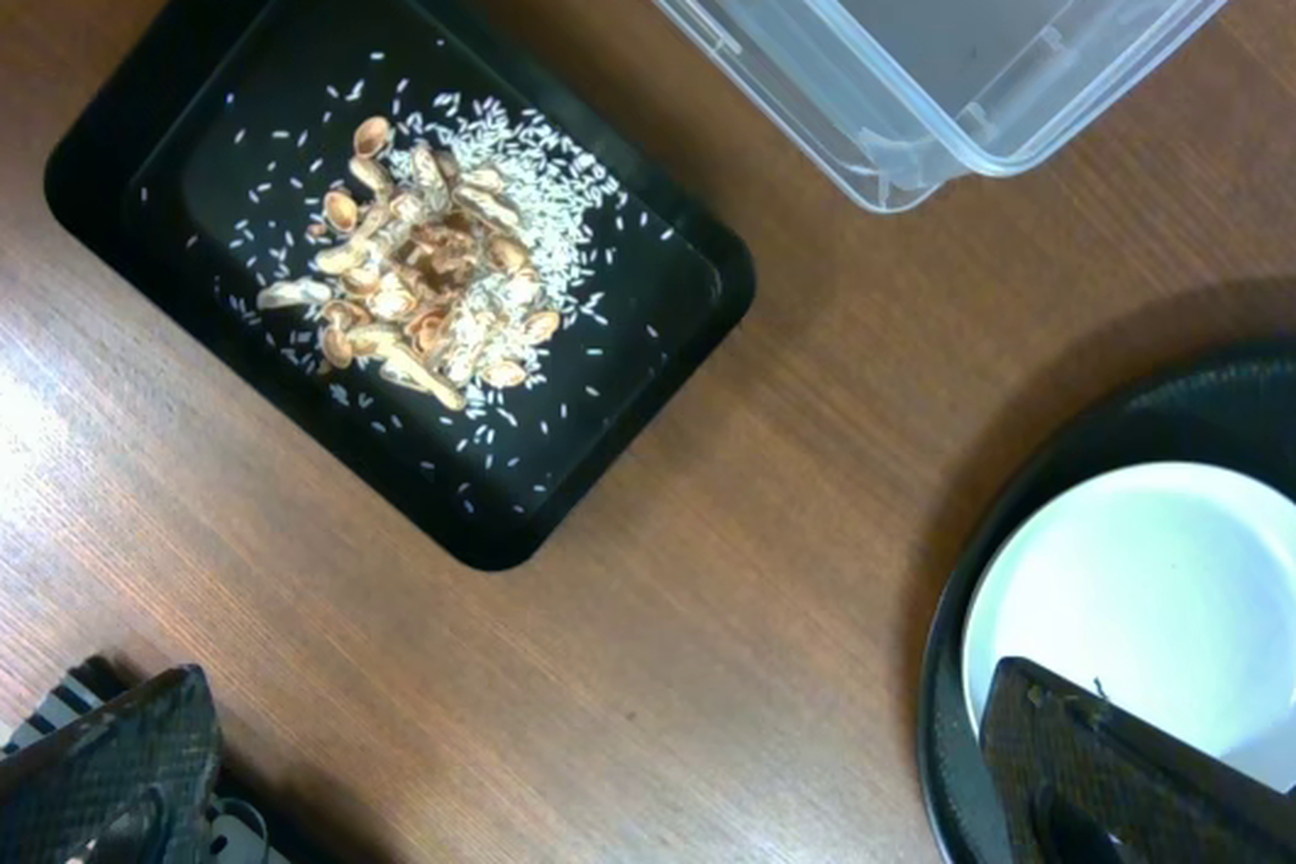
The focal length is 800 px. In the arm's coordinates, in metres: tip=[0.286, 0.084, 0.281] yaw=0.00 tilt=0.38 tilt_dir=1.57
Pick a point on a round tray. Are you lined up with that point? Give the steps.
Round tray: pixel (1270, 411)
Where the gripper would land: (607, 452)
Gap right in the image ~ 0.319 m
Gap up in the image ~ 0.021 m
Image right, in the arm's axes = (cos(yaw), sin(yaw)) = (cos(0.00), sin(0.00)) = (1.000, 0.000)
Image up, in the arm's axes = (-sin(yaw), cos(yaw)) = (0.000, 1.000)
Move = gap right * image right + gap up * image up = 0.319 * (1.000, 0.000) + 0.021 * (0.000, 1.000) = (0.319, 0.021) m
New position = tip + move = (0.286, 0.084) + (0.319, 0.021) = (0.605, 0.105) m
Length of the move = sqrt(0.319**2 + 0.021**2) = 0.320 m
Lined up (within 0.02 m)? 0.320 >= 0.02, so no
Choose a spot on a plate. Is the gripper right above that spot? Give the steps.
Plate: pixel (1167, 586)
Where the gripper would land: (607, 452)
Gap right in the image ~ 0.275 m
Gap up in the image ~ -0.065 m
Image right, in the arm's axes = (cos(yaw), sin(yaw)) = (cos(0.00), sin(0.00)) = (1.000, 0.000)
Image up, in the arm's axes = (-sin(yaw), cos(yaw)) = (0.000, 1.000)
Move = gap right * image right + gap up * image up = 0.275 * (1.000, 0.000) + (-0.065) * (0.000, 1.000) = (0.275, -0.065) m
New position = tip + move = (0.286, 0.084) + (0.275, -0.065) = (0.561, 0.019) m
Length of the move = sqrt(0.275**2 + (-0.065)**2) = 0.283 m
Lined up (within 0.02 m)? 0.283 >= 0.02, so no
